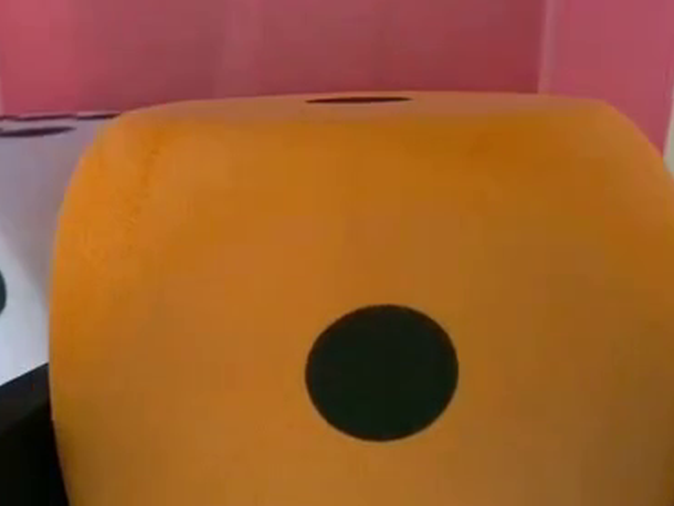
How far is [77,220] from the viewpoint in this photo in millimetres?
64

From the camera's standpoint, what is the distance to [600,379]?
6.9 centimetres

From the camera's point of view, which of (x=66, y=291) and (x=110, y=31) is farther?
(x=110, y=31)

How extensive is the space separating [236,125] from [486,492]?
0.05 m

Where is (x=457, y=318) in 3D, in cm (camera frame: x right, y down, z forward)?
(1.3, 0.7, 6.5)

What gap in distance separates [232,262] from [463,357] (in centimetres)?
2.7

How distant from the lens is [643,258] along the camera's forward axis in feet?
0.22

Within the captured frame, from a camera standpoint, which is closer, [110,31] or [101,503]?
[101,503]

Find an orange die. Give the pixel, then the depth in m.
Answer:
[375, 289], 0.064 m

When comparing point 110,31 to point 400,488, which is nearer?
point 400,488

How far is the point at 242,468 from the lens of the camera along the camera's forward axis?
68 millimetres

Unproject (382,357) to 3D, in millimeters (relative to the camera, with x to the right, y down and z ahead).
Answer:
(5, 11, 66)

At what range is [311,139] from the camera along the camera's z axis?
63 millimetres

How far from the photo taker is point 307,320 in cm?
6.4

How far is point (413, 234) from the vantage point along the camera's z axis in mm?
64

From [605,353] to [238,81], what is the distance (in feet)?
0.43

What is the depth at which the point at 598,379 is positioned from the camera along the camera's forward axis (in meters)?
0.07

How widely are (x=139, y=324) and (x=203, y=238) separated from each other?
1.2cm
